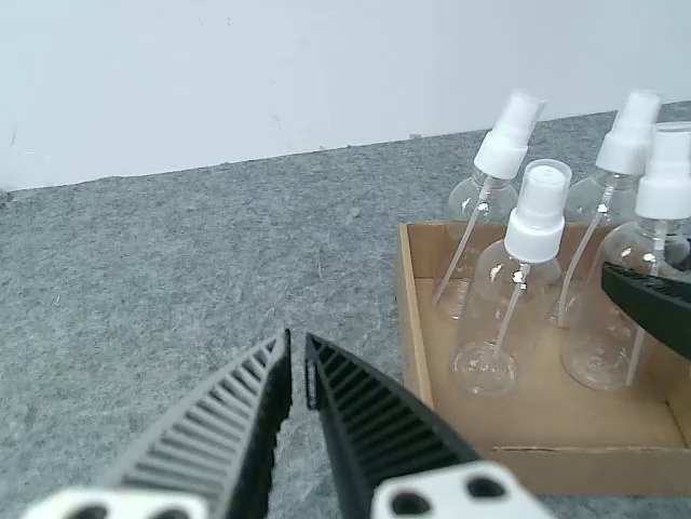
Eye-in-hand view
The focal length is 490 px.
[INFO] estimated 3D distance, the point at (217, 287) to the point at (628, 275): 290 mm.
[INFO] lens-to-point at (217, 287) distance: 398 mm.
[INFO] the point at (628, 275) depth estimate: 247 mm.
[INFO] the point at (44, 350) camera distance: 362 mm.
[INFO] the point at (34, 414) depth (from camera): 326 mm.
[INFO] more remote of the point at (403, 182) and the point at (550, 216): The point at (403, 182).
